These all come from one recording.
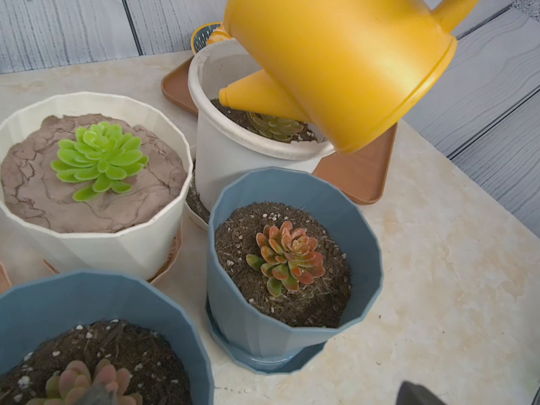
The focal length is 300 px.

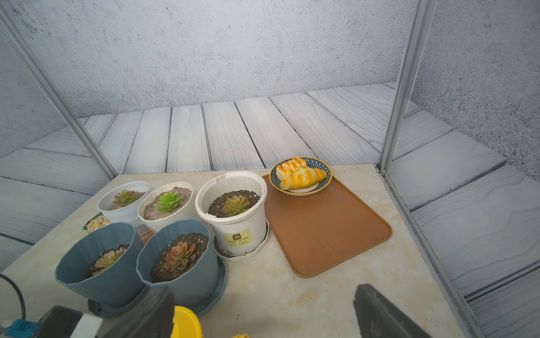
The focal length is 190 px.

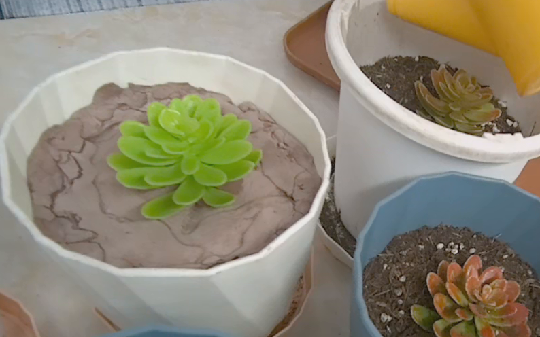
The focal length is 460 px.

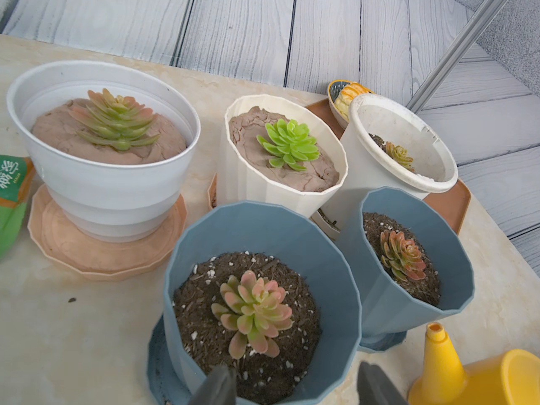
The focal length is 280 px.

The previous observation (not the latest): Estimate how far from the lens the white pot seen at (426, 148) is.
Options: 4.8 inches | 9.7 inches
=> 9.7 inches
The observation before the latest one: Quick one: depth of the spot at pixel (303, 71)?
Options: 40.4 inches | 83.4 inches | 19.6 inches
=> 19.6 inches
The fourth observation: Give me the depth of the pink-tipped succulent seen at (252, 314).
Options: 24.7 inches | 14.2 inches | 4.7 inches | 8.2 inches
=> 8.2 inches
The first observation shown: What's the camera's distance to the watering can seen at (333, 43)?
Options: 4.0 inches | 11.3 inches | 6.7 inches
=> 6.7 inches
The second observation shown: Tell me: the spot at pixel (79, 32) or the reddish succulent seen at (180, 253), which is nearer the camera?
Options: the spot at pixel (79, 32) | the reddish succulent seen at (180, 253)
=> the reddish succulent seen at (180, 253)
